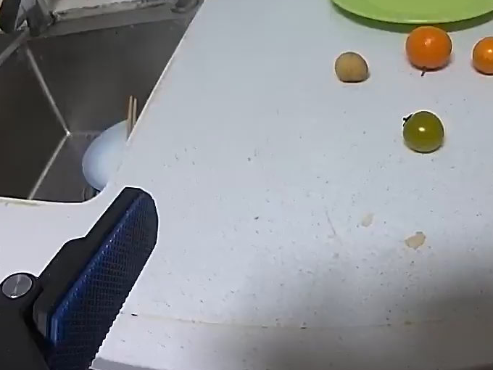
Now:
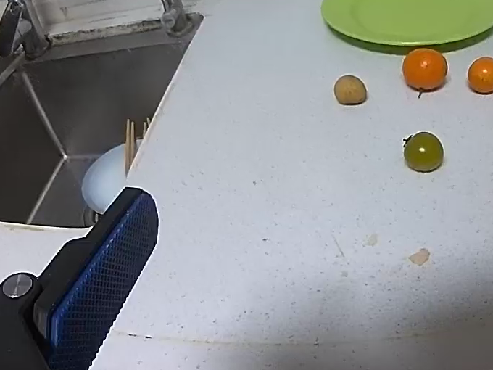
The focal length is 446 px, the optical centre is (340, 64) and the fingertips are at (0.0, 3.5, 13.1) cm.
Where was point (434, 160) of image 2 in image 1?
[434, 140]
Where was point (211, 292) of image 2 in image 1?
[197, 269]
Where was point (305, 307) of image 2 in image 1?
[294, 289]
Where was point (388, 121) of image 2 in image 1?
[389, 99]
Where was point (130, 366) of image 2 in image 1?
[116, 344]
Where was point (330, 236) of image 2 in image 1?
[324, 214]
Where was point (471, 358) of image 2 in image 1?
[465, 348]
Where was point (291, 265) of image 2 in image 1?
[281, 244]
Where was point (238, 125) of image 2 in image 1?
[237, 100]
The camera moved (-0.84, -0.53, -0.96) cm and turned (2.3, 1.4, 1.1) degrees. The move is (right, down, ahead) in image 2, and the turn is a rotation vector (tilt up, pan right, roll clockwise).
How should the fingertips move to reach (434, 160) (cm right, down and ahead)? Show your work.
In image 1: (434, 140)
Lens distortion: small
With the camera's turn undone = (434, 140) rotated by (-2.3, -1.4, -1.1) degrees = (425, 156)
Shift in x = 425 - 434 = -9 px, too small to triangulate
Depth ≈ 30.4 cm
Right of the camera ≈ 6.6 cm
Down from the camera ≈ 6.7 cm
From the fingertips = (right, down, depth) - fingertips = (6.6, 6.7, 30.4) - (0.0, 3.5, 13.1) = (6.6, 3.2, 17.3) cm
Is that point where the fingertips would close? no
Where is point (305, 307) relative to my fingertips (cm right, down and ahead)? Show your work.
In image 1: (294, 289)
Lens distortion: significant, but it mostly cancels in the depth
With the camera's turn undone = (294, 289) rotated by (-2.3, -1.4, -1.1) degrees = (286, 314)
Shift in x = 286 - 305 = -19 px
Pixels from centre = 286 - 340 = -54 px
Depth = (focal length * move right - pixels from centre * move ahead) / shift = (446 * (-0.84) - (-54) * (-0.96)) / (-19) = (-374.64 - 51.84) / (-19) = -426.48 / (-19) = 22.4 cm
Right of the camera ≈ -2.0 cm
Down from the camera ≈ 13.6 cm
From the fingertips = (right, down, depth) - fingertips = (-2.0, 13.6, 22.4) - (0.0, 3.5, 13.1) = (-2.0, 10.1, 9.3) cm
Is that point where the fingertips would close? no
